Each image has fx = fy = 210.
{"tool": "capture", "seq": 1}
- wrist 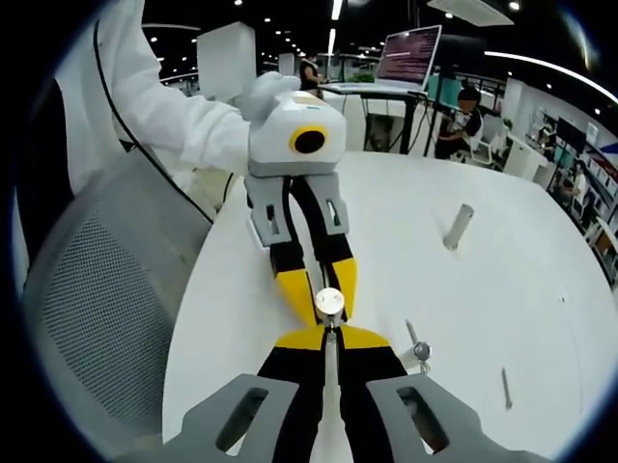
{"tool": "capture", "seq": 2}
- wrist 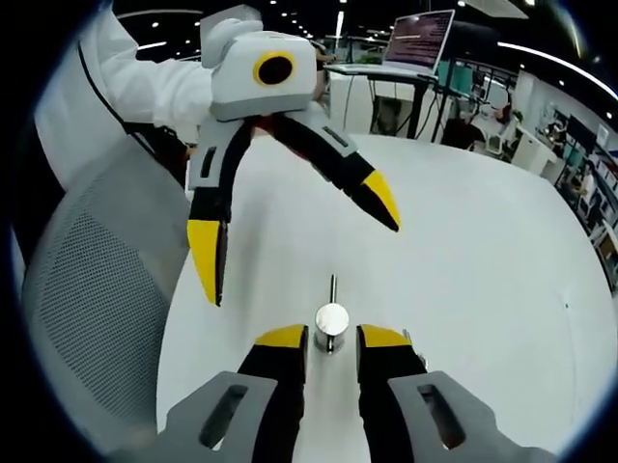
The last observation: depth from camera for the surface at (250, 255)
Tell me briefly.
Looks like 8.4 in.
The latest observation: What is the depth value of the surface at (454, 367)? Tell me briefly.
Looks like 5.1 in.
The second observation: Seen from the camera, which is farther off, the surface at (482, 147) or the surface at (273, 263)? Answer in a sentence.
I'd go with the surface at (482, 147).
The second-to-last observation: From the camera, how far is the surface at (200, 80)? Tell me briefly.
99.9 in from the camera.
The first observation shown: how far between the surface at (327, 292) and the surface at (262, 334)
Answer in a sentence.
It's about 3.5 in.
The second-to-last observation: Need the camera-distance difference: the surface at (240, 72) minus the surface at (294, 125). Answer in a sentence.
The gap is 110.1 in.
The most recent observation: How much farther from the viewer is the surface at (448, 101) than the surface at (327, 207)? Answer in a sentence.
The surface at (448, 101) is farther by 42.0 in.
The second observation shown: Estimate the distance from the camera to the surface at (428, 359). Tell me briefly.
Approximately 5.5 in.
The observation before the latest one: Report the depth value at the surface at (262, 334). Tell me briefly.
Around 6.6 in.
